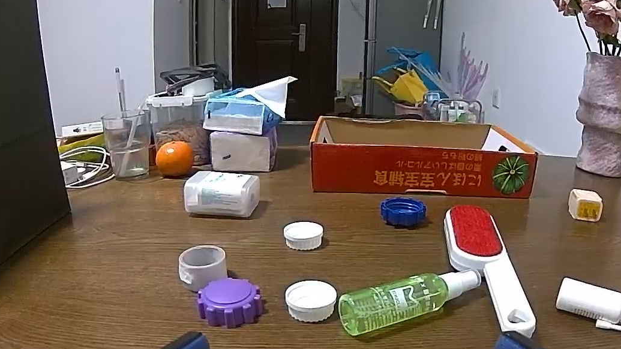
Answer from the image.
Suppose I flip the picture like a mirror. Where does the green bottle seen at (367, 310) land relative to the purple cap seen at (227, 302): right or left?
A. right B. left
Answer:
B
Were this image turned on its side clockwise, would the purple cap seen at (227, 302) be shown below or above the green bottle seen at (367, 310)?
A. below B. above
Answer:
B
